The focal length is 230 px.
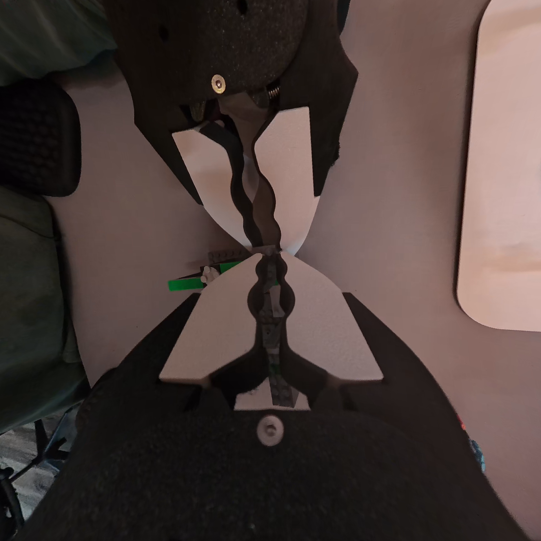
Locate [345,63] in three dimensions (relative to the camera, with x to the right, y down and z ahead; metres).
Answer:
(0.027, -0.074, 0.081)

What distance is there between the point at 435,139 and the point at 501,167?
46mm

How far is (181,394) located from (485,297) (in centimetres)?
21.6

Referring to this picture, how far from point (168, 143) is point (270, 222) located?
115 mm

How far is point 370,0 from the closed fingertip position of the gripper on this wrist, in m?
0.198

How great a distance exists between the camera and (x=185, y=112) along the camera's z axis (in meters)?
0.106

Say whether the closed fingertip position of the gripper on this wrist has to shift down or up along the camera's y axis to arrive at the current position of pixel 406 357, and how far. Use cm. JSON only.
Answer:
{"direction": "down", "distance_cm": 3.5}

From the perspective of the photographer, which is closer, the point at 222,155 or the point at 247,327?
the point at 247,327

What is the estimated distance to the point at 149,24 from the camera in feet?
0.266

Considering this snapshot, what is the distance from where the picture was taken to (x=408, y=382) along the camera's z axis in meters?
0.063

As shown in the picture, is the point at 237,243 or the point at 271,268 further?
the point at 237,243

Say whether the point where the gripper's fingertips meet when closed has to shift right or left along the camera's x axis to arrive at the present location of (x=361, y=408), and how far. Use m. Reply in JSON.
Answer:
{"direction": "right", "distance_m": 0.023}

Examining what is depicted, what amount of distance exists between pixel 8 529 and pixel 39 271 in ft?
7.519

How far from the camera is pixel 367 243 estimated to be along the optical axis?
193 millimetres

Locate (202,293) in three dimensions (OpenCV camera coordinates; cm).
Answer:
(-2.9, 1.0, 9.5)

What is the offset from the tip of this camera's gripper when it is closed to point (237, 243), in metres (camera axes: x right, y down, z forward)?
(-0.034, -0.019, 0.087)

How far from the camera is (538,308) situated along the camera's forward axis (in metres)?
0.162

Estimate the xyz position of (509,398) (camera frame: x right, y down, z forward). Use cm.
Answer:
(19.1, 10.2, 18.1)

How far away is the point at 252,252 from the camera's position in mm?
155

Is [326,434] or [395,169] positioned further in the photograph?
[395,169]

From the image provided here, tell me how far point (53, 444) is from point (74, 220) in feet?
7.617

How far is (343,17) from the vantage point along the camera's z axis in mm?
157

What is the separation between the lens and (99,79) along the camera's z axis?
0.247 m

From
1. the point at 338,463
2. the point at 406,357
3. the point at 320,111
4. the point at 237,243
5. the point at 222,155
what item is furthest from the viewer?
the point at 237,243

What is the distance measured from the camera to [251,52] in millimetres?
81

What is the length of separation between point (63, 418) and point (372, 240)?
240.1 cm

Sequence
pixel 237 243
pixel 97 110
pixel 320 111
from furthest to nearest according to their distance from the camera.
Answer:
pixel 97 110, pixel 237 243, pixel 320 111
